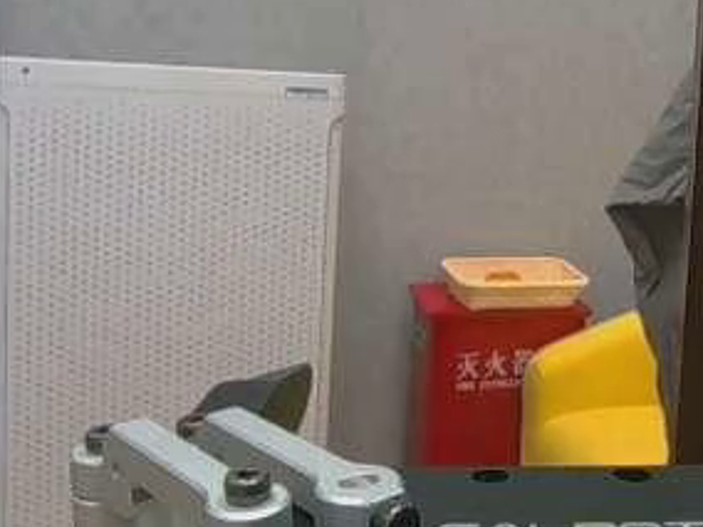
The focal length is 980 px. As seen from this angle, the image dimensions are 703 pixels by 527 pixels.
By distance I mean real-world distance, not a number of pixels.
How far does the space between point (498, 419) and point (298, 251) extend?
0.590 meters

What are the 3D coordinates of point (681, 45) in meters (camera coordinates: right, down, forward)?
(0.757, -0.498, 2.129)

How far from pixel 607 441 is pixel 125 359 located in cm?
87.2

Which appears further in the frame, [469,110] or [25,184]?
[469,110]

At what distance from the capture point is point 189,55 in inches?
79.11

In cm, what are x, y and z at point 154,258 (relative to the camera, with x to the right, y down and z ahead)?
(-31.6, -1.2, 166.7)

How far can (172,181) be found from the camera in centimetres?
164.0

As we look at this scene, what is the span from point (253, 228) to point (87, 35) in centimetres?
60.5

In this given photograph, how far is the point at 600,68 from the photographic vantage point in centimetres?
212.8

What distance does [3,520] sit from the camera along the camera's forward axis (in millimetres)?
1662

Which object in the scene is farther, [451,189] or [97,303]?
[451,189]

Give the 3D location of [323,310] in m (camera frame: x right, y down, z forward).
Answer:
(-0.044, 0.079, 1.741)

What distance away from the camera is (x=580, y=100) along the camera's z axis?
213.7 cm

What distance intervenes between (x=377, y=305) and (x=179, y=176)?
66.5 cm

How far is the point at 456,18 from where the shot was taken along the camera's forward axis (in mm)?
2063

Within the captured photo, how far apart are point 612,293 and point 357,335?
595mm

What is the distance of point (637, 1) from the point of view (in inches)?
82.92

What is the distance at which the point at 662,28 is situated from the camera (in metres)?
2.126

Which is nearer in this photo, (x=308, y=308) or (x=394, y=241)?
(x=308, y=308)

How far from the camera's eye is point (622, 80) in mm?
2140

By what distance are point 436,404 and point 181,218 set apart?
65.0 cm
